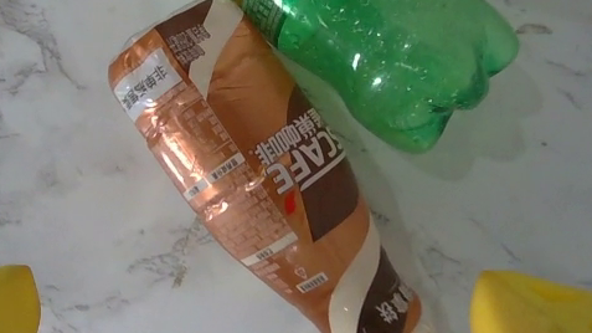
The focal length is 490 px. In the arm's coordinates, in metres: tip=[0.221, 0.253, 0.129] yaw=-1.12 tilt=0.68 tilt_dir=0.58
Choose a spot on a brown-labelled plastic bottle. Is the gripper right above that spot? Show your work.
Brown-labelled plastic bottle: pixel (264, 201)
Where the gripper would land: (278, 265)
Error right in the image ≈ -0.003 m
Error up in the image ≈ 0.021 m
Image right, in the arm's axes = (cos(yaw), sin(yaw)) = (cos(-1.12), sin(-1.12)) = (0.436, -0.900)
Image up, in the arm's axes = (-sin(yaw), cos(yaw)) = (0.900, 0.436)
Move = error right · image right + error up · image up = -0.003 · (0.436, -0.900) + 0.021 · (0.900, 0.436) = (0.018, 0.012) m
Goal = tip + move = (0.221, 0.253) + (0.018, 0.012) = (0.239, 0.265) m
Length of the move = √(0.018² + 0.012²) = 0.022 m
Lined up (within 0.02 m)? 0.022 ≥ 0.02, so no
